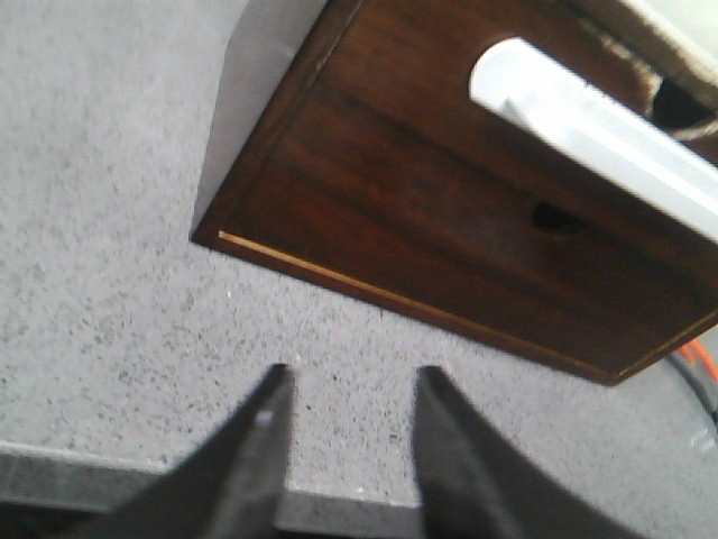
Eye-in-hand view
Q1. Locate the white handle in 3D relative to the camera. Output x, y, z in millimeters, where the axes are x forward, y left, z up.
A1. (249, -74, 72)

